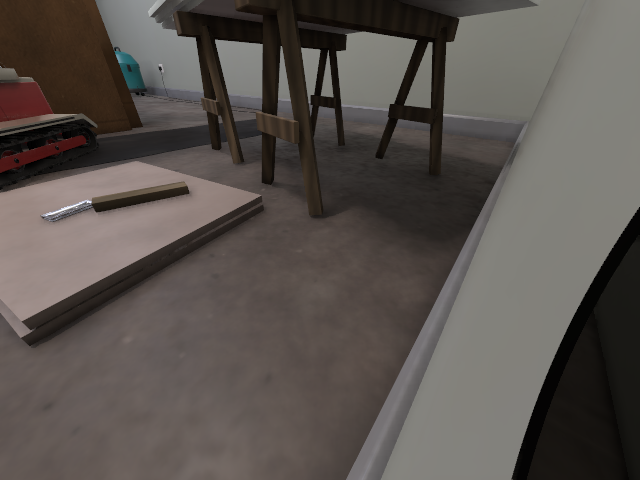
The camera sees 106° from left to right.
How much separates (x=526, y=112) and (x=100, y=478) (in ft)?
5.697

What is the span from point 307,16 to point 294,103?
0.502 feet

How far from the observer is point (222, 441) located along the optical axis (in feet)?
0.684

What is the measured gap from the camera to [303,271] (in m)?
0.392

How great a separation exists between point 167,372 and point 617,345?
48.9 cm

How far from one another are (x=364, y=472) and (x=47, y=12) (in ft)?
5.609

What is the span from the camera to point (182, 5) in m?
0.678

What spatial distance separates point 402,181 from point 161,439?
74.8 cm

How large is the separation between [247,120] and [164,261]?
1.537 metres

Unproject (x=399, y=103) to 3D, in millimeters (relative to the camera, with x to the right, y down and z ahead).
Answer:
(262, -451, 801)

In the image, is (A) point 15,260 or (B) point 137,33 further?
(B) point 137,33

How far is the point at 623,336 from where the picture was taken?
26.5 cm

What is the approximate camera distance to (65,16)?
0.997 metres

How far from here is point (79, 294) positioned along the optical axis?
0.306 meters

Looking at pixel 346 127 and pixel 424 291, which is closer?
pixel 424 291

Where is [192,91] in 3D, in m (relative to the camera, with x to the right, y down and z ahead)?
(-1.448, -1.686, 2.754)

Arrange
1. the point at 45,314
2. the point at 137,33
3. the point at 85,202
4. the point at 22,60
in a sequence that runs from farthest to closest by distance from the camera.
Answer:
the point at 137,33 → the point at 22,60 → the point at 85,202 → the point at 45,314

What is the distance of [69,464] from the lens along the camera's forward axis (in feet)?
0.637

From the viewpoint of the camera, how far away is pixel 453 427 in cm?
2.8

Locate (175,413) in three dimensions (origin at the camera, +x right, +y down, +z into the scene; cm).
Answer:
(-13.4, 16.1, 22.5)

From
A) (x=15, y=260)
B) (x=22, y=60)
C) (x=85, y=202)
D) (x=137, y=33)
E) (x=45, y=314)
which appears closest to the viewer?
(x=45, y=314)

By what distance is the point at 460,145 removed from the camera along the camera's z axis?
116.6cm

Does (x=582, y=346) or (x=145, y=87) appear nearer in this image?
(x=582, y=346)
